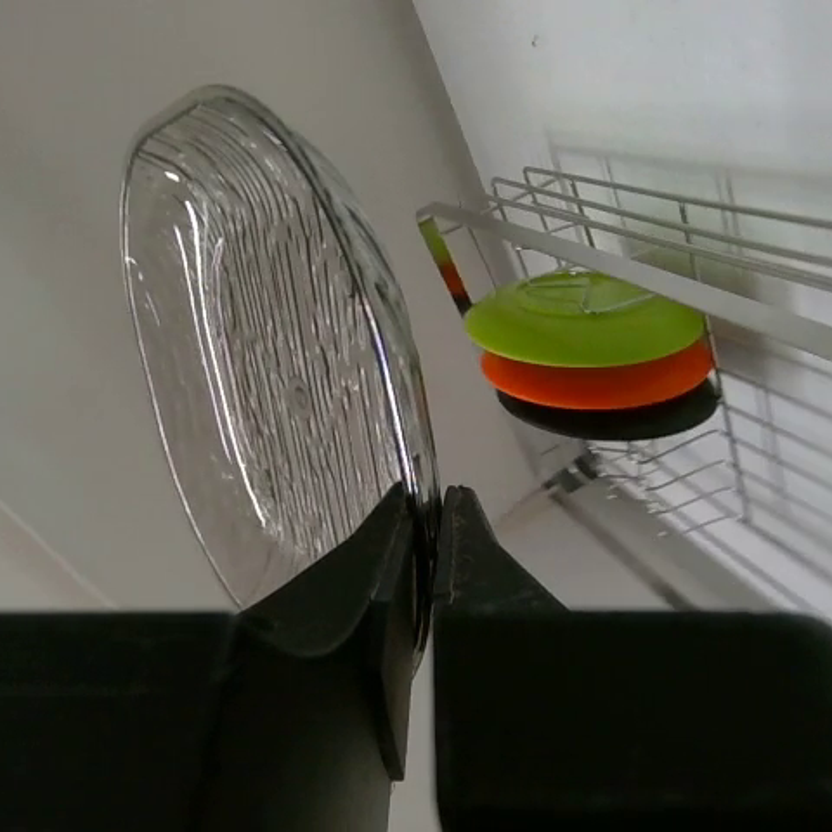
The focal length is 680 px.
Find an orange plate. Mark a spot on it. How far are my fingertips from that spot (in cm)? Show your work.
Where the fingertips would meet: at (433, 499), depth ≈ 14.9 cm
Orange plate: at (635, 385), depth ≈ 39.2 cm
Forward = object depth - fingertip depth = 39.2 - 14.9 = 24.3 cm
Right of the fingertips ≈ 10.7 cm
Down from the fingertips ≈ -3.8 cm
Distance = √(forward² + right² + down²) = √(24.3² + 10.7² + (-3.8)²) = 26.8 cm
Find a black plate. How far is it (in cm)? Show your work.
Position in the image: (669, 416)
Opposite edges: (518, 419), (715, 407)
Size in pixels = √((715 - 518)² + (419 - 407)²) = 197 px
Real size ≈ 12.5 cm
Depth = focal length · real size / size in pixels = 680 · 12.5 / 197 = 43.1 cm
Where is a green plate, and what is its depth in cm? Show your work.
Position in the image: (588, 319)
Opposite edges: (465, 319), (702, 319)
Size in pixels = 702 - 465 = 237 px
Real size ≈ 14.5 cm
Depth = focal length · real size / size in pixels = 680 · 14.5 / 237 = 41.6 cm
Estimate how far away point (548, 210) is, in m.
0.567
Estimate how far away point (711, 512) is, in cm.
63.5
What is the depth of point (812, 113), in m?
0.299
